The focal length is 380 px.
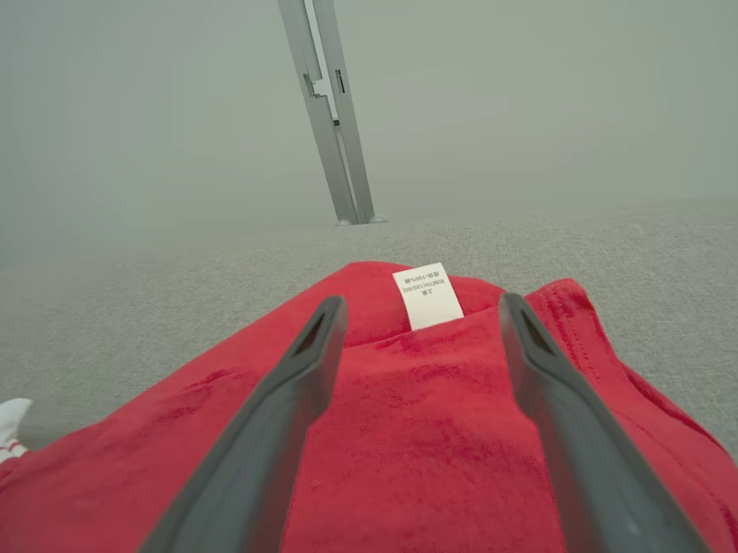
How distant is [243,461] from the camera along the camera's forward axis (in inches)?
2.54

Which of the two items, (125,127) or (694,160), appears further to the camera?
(125,127)

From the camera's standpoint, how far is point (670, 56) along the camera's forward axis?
1.697 ft

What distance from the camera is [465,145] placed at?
65.1cm

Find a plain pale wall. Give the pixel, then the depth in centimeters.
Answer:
(570, 93), 57.4 centimeters

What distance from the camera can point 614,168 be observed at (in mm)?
622

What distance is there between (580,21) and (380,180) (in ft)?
1.321

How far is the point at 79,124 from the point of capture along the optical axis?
761 millimetres

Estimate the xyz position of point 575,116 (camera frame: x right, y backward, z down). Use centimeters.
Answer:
(34.1, -59.0, -26.5)

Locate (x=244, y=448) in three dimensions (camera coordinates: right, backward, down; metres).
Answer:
(-0.021, -0.066, 0.029)

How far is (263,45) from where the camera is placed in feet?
2.057

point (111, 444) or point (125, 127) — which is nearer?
point (111, 444)

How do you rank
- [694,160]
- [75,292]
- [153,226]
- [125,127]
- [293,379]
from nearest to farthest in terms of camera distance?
[293,379] < [75,292] < [694,160] < [125,127] < [153,226]

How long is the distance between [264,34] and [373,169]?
0.274 m

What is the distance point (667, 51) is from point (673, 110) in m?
0.092

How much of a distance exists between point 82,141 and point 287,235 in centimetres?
62.9

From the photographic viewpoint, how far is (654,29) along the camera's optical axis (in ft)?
1.653

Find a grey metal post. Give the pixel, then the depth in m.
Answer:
[325,118], 0.674 m

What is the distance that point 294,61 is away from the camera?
63.1cm
